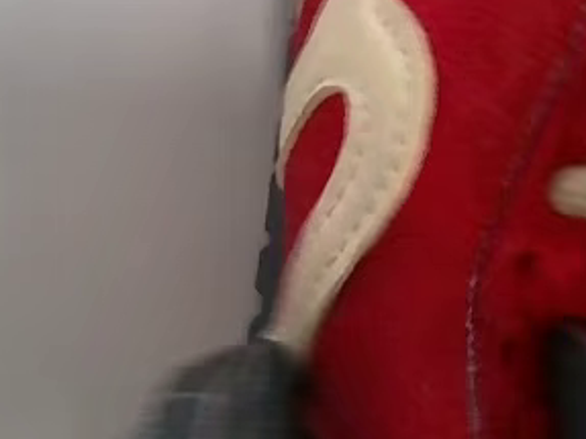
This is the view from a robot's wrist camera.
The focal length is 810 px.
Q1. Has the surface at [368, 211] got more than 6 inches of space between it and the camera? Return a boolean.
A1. false

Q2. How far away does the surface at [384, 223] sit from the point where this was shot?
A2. The depth is 3.4 inches.

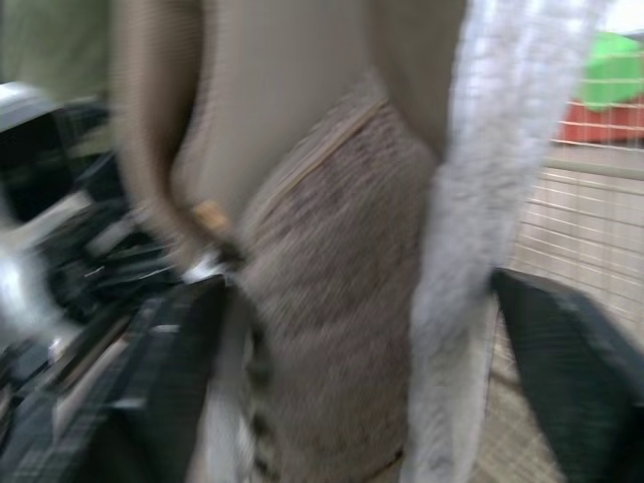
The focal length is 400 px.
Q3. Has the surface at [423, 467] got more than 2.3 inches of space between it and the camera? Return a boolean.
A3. true

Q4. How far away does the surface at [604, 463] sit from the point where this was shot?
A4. The depth is 2.5 inches.

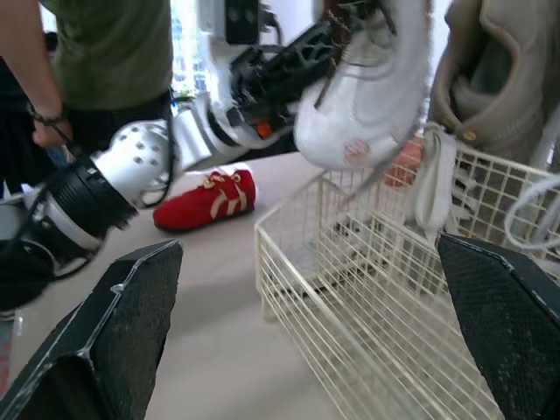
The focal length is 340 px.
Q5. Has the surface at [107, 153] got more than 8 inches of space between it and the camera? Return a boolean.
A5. true

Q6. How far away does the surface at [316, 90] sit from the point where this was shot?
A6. The depth is 7.6 inches.

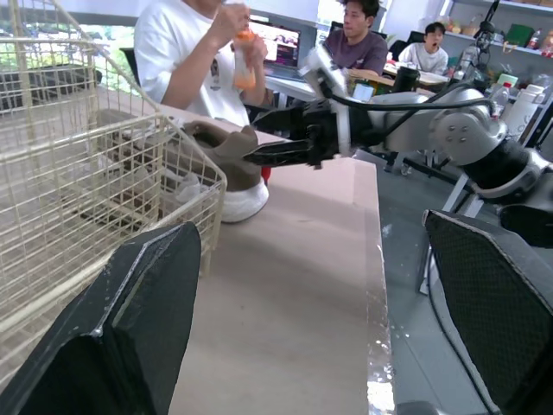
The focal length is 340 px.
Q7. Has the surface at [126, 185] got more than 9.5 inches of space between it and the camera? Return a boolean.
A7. true

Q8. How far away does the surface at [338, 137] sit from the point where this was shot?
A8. The depth is 13.6 inches.

